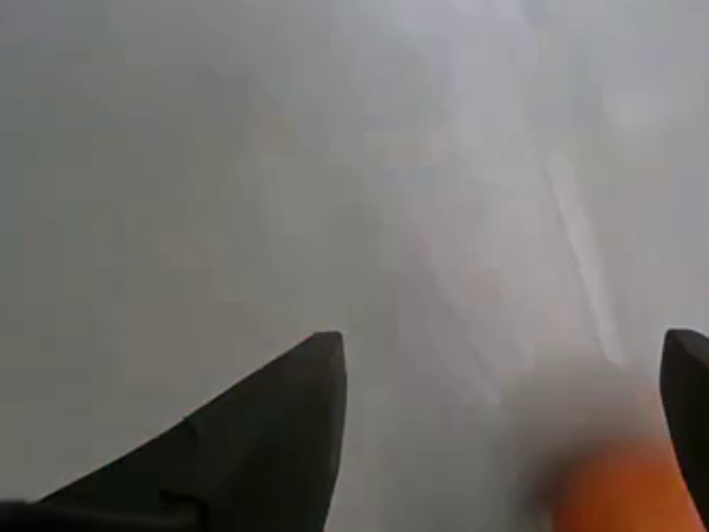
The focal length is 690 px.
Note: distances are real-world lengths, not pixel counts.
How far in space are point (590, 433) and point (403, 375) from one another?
88mm

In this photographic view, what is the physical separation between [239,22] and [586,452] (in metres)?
0.218

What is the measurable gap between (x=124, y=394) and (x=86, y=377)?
0.014m

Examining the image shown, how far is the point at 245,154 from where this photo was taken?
9.05 inches

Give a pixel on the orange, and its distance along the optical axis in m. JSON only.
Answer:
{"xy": [646, 530], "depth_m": 0.249}

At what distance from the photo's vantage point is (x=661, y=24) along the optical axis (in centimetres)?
22.7

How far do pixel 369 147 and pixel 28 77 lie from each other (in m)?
0.105

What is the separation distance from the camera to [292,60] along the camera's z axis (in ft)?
0.724

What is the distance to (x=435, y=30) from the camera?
0.221 meters

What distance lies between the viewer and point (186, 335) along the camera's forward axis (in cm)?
25.1

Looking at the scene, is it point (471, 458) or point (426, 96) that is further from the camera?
point (471, 458)

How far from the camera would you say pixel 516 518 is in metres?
0.297

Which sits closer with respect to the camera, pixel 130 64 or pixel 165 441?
pixel 165 441

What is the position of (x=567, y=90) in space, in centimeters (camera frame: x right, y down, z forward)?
(7.4, -6.1, 23.2)

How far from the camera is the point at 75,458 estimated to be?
0.867 feet

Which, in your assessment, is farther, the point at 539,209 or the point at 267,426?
the point at 539,209

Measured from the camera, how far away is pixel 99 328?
24.7 centimetres

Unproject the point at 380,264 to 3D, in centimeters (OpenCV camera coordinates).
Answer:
(1.0, -0.1, 24.8)
